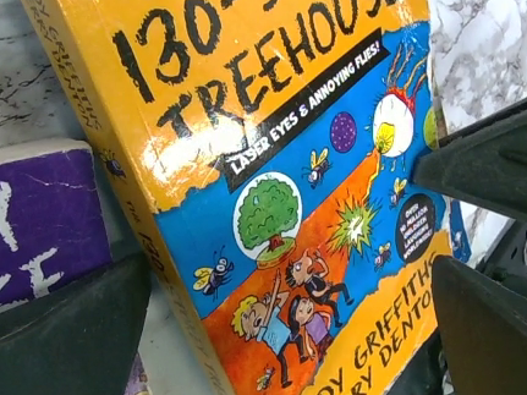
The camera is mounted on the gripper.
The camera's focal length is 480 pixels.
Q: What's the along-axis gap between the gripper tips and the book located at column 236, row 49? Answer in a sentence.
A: The axial distance from the jaws to the book located at column 236, row 49 is 3.6 cm.
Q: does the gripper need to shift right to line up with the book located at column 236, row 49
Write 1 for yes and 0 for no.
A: 0
